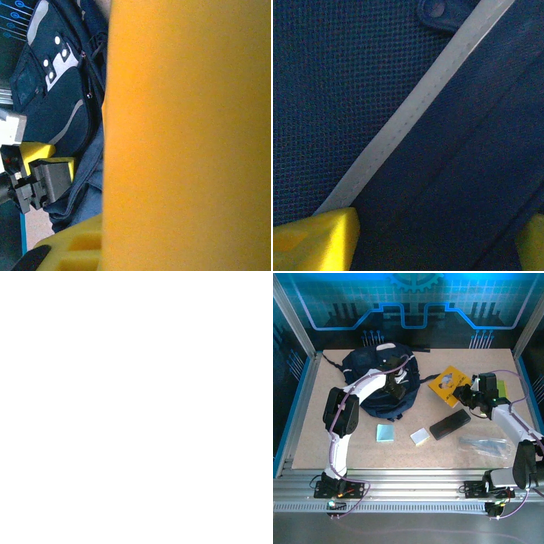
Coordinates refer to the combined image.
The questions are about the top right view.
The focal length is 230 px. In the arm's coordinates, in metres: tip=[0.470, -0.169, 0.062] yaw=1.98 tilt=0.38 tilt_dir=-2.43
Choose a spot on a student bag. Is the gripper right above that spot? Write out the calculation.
Student bag: pixel (478, 145)
Spot straight below the gripper: (435, 221)
Error right in the picture ≈ 0.017 m
Error up in the picture ≈ 0.032 m
Picture right, in the arm's axes = (cos(yaw), sin(yaw)) = (cos(1.98), sin(1.98)) = (-0.398, 0.917)
Picture up, in the arm's axes = (-sin(yaw), cos(yaw)) = (-0.917, -0.398)
Move = error right × picture right + error up × picture up = 0.017 × (-0.398, 0.917) + 0.032 × (-0.917, -0.398) = (-0.036, 0.003) m
Target = tip + move = (0.470, -0.169) + (-0.036, 0.003) = (0.434, -0.166) m
Distance to move = √((-0.036)² + 0.003²) = 0.036 m
Lined up (within 0.02 m)? 0.036 ≥ 0.02, so no
